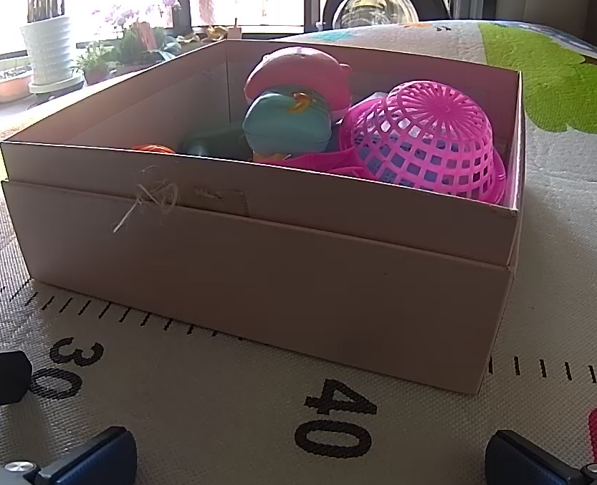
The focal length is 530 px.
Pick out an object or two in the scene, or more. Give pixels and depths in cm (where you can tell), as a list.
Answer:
- washing machine [385,0]: 159.0 cm
- teal toy [289,125]
- pink plastic mesh basket [421,140]
- pink round toy [299,71]

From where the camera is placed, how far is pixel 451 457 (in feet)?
0.492

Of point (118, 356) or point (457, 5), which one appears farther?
point (457, 5)

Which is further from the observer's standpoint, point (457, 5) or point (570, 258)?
point (457, 5)

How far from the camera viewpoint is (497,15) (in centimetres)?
75.6

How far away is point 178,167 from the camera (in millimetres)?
169

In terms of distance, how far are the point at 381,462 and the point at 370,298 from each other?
51 mm

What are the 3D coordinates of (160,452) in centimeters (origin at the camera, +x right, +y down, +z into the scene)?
(-4.4, 6.5, 15.5)

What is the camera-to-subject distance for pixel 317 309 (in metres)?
0.178

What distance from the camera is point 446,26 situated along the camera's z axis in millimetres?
545

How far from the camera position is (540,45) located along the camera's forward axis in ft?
1.630

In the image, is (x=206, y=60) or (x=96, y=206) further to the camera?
(x=206, y=60)

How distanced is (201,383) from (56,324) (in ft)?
0.255

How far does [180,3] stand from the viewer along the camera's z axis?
2448mm

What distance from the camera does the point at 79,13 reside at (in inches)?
93.17

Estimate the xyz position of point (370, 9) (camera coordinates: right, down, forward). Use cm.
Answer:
(22.9, -77.1, 162.9)

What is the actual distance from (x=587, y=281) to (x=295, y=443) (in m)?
0.157

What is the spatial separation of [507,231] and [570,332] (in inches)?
3.43
